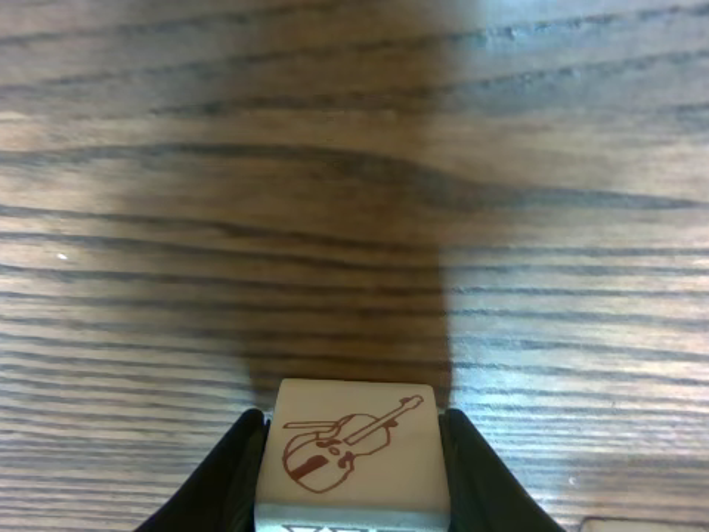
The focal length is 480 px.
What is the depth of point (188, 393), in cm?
10.3
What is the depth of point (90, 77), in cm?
7.6
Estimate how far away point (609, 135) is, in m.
0.076
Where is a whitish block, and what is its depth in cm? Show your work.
Location: (352, 475)
Endpoints: (265, 455), (442, 455)
Apparent span = 442 - 265 = 177 px
True span ≈ 3.0 cm
Distance from the camera = focal length * true span / apparent span = 480 * 3.0 / 177 = 8.1 cm
